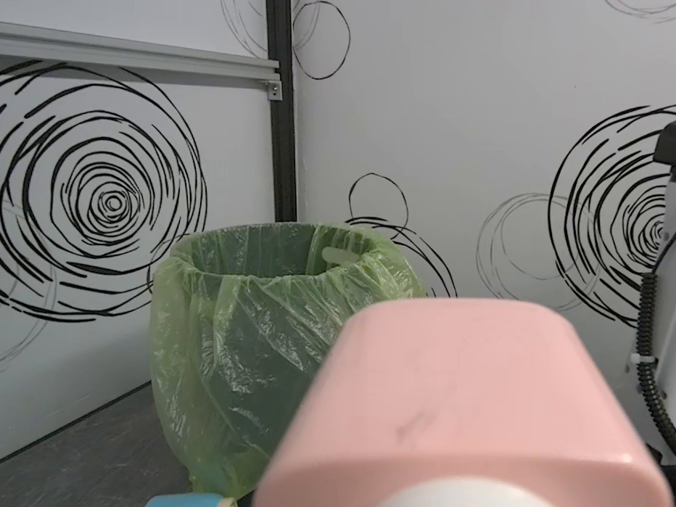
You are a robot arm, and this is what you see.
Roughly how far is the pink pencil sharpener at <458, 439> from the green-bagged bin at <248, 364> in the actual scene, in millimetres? Roughly 353 millimetres in a straight line.
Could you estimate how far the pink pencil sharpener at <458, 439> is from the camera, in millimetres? Its depth is about 64 millimetres.
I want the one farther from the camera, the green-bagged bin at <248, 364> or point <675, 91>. Point <675, 91> is further away.
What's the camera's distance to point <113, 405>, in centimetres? The depth is 72.7 centimetres.
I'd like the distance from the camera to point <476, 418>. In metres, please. Looks like 0.068 metres.
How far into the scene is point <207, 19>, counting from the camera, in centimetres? 81.4 centimetres.
